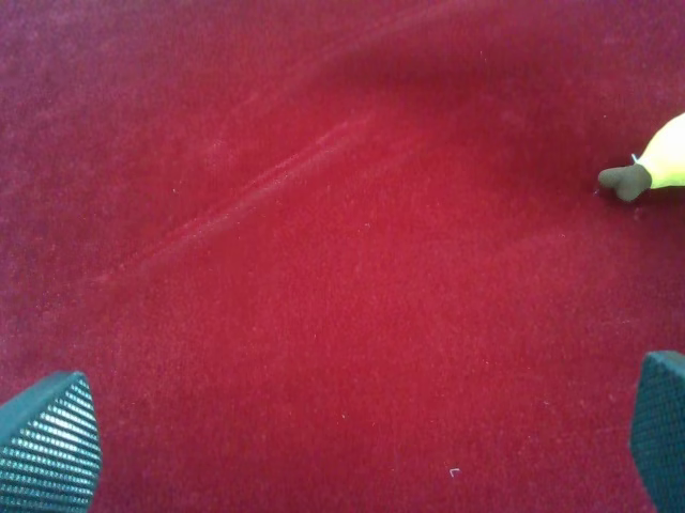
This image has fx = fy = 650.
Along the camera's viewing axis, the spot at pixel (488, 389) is 37.6 cm out.
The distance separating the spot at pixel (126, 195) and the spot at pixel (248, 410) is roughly 18.5 cm.
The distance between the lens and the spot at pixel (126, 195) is 45.8 cm.
